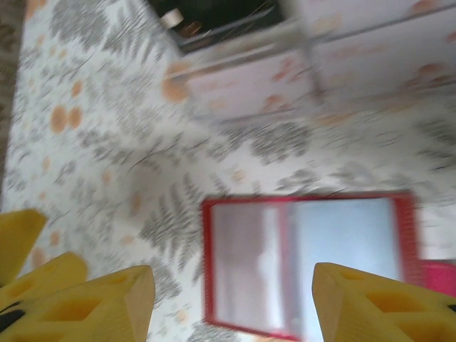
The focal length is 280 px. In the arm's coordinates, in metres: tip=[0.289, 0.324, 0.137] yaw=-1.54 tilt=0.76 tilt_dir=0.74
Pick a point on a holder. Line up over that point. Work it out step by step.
Holder: at (306, 260)
Spot straight below the gripper: (322, 235)
Error right in the picture ~ -0.013 m
Error up in the picture ~ -0.019 m
Picture right, in the arm's axes = (cos(yaw), sin(yaw)) = (cos(-1.54), sin(-1.54)) = (0.031, -1.000)
Picture up, in the arm's axes = (-sin(yaw), cos(yaw)) = (1.000, 0.031)
Move = error right * picture right + error up * picture up = -0.013 * (0.031, -1.000) + (-0.019) * (1.000, 0.031) = (-0.019, 0.012) m
New position = tip + move = (0.289, 0.324) + (-0.019, 0.012) = (0.270, 0.336) m
Distance to move = sqrt((-0.019)**2 + 0.012**2) = 0.022 m
Lined up to begin with (within 0.02 m)? 0.022 >= 0.02, so no
